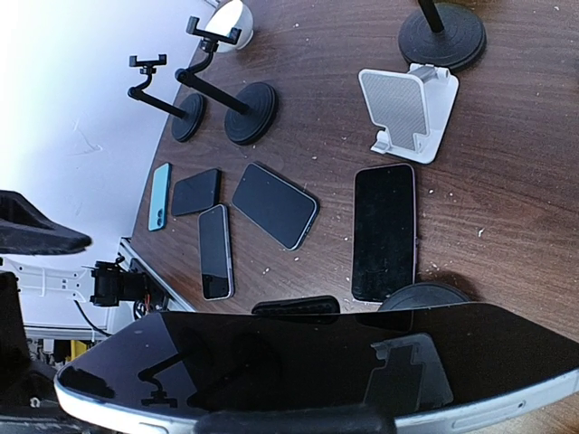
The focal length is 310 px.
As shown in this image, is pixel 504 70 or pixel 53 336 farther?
pixel 53 336

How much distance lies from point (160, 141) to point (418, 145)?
2.048 feet

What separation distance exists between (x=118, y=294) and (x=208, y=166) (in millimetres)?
315

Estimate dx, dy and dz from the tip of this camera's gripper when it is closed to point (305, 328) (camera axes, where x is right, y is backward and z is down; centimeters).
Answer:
(0.2, -0.3, -1.8)

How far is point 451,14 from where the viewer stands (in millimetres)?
283

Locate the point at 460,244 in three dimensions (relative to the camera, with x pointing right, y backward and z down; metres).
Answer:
(0.160, -0.265, 0.028)

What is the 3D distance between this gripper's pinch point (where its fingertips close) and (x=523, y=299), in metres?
0.24

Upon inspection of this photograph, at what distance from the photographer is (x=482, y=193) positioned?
10.22 inches

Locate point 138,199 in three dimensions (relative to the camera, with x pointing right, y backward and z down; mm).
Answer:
(-417, -753, -42)

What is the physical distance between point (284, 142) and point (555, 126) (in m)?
0.35

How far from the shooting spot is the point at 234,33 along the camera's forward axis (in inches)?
14.59

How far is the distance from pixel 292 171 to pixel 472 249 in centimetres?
24.9

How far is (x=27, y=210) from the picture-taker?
100mm

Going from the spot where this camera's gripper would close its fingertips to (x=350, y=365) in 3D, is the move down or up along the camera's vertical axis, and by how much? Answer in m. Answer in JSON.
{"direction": "up", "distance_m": 0.016}

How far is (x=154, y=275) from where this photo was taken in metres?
0.60

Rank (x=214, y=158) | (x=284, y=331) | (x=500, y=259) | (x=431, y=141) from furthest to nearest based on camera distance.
(x=214, y=158), (x=431, y=141), (x=500, y=259), (x=284, y=331)

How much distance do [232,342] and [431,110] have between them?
0.31m

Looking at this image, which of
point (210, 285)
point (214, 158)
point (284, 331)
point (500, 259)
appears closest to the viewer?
point (284, 331)

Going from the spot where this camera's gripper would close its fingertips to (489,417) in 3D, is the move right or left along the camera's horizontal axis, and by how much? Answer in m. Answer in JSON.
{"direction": "right", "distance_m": 0.041}

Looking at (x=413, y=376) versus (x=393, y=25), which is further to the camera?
(x=393, y=25)

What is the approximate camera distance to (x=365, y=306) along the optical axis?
0.32m

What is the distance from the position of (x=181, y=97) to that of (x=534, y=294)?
780 mm

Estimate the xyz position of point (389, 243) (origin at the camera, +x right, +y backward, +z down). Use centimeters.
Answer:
(9.8, -30.5, 2.9)

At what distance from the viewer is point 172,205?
23.04 inches

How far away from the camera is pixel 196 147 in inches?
22.81

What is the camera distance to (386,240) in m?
0.31
